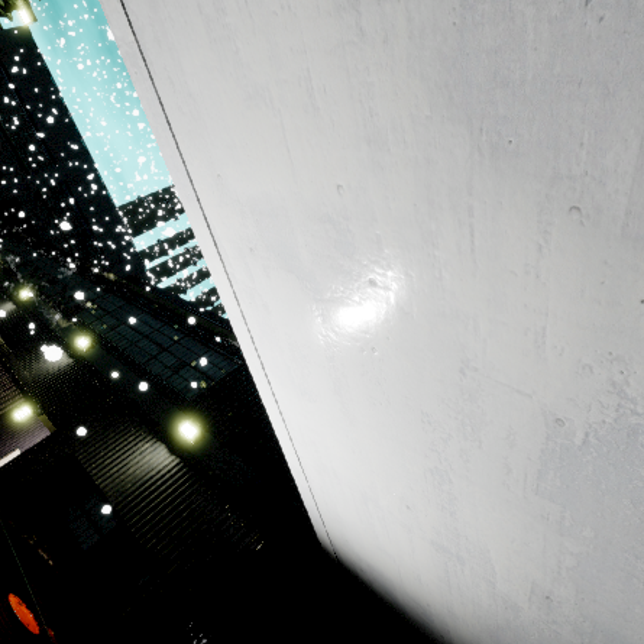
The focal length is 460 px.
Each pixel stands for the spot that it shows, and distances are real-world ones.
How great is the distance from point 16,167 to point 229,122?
35.5m

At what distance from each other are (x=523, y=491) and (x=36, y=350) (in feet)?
48.1

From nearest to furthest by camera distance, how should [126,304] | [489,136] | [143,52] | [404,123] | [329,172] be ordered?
[489,136]
[404,123]
[329,172]
[143,52]
[126,304]

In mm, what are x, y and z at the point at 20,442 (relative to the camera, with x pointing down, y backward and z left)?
(3426, -13714, 8602)

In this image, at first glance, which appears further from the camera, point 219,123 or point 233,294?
point 233,294

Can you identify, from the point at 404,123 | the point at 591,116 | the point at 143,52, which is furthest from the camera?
the point at 143,52

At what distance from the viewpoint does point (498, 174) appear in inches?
61.1

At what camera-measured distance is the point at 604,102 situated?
1221mm

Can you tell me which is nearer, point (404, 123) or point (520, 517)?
point (404, 123)

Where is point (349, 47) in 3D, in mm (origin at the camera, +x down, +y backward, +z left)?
(-1027, -1699, -106)

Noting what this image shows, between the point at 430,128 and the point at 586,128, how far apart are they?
530mm

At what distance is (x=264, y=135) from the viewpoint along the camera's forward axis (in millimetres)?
2332

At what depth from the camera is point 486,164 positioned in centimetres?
156

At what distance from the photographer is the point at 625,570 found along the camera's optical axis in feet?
7.11

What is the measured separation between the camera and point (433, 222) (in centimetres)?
186

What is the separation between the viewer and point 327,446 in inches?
156

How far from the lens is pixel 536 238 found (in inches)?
62.1

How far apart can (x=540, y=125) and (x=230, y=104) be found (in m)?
1.61

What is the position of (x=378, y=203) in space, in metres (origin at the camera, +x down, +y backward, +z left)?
(-0.53, -2.02, -0.25)

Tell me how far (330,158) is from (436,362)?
1119mm

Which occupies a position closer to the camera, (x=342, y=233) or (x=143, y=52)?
(x=342, y=233)

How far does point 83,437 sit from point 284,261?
9.05 metres

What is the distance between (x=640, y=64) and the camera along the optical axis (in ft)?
3.68
